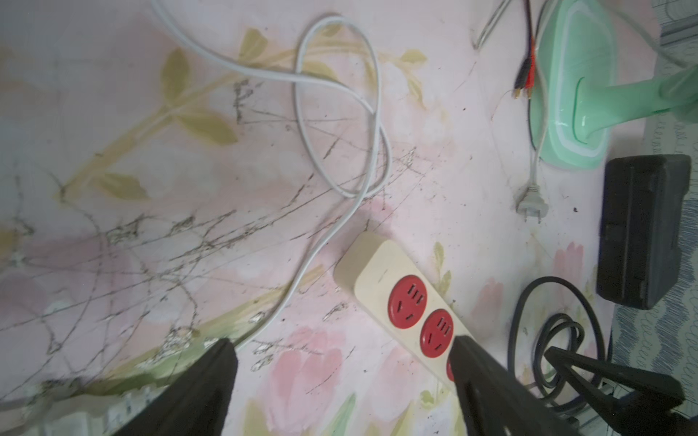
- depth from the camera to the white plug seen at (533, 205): 28.3 cm
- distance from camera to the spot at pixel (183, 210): 13.4 cm
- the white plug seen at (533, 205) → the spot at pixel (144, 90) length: 36.1 cm
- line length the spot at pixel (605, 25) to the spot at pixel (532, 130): 18.4 cm
